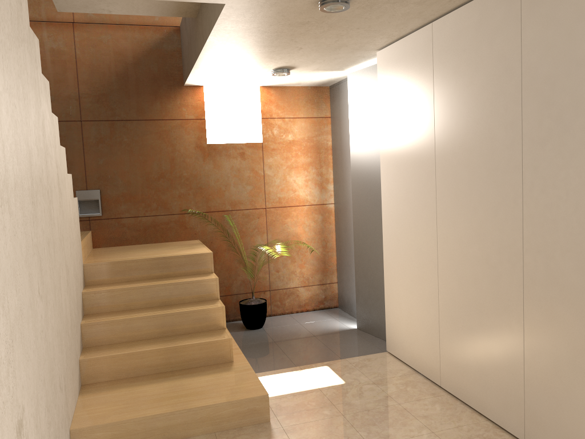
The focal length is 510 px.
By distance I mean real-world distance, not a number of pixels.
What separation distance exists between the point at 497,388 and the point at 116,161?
395cm

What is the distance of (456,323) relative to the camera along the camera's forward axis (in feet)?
10.8

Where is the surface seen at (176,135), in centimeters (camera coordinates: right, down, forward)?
(-120, -87, 521)

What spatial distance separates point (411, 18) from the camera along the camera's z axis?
10.7ft

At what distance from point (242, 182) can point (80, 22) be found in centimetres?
222

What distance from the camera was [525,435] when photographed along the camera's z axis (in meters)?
2.76

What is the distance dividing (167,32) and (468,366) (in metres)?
4.16

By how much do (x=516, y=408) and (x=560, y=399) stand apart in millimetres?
358

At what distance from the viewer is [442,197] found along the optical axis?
335cm

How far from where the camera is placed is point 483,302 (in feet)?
9.92

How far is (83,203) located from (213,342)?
2276 millimetres

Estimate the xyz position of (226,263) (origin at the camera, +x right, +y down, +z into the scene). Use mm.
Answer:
(-711, 471, 5461)

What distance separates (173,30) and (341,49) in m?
2.05

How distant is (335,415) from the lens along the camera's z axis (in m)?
3.21

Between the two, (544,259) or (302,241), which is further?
(302,241)

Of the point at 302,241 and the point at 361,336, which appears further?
the point at 302,241

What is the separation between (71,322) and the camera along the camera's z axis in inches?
127

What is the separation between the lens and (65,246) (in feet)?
10.6

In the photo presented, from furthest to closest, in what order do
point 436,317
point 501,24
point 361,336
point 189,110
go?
point 189,110, point 361,336, point 436,317, point 501,24

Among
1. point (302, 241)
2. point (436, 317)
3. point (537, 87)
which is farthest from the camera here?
point (302, 241)

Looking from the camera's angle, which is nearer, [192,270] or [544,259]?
[544,259]

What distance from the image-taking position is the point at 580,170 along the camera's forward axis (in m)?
2.30

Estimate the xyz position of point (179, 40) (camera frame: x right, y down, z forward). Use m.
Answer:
(-1.15, -1.82, 5.16)
